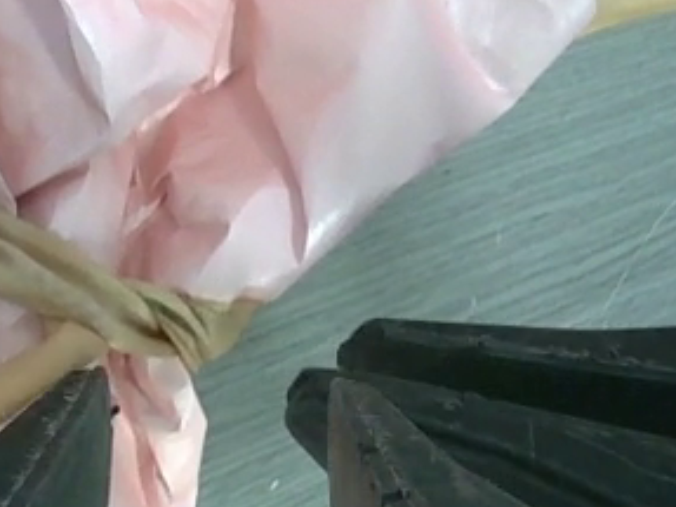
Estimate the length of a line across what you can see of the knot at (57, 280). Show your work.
Actual size: about 1.2 cm
Edges: (44, 317), (71, 244)
Apparent size = sqrt((71 - 44)^2 + (317 - 244)^2) = 78 px
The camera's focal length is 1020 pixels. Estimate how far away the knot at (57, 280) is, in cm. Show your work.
Distance from the camera = focal length * actual size / apparent size = 1020 * 1.2 / 78 = 15.7 cm
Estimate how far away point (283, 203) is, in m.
0.17
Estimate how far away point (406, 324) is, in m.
0.17
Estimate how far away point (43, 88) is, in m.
0.15
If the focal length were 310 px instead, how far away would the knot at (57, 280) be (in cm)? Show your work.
Distance from the camera = focal length * actual size / apparent size = 310 * 1.2 / 78 = 4.8 cm
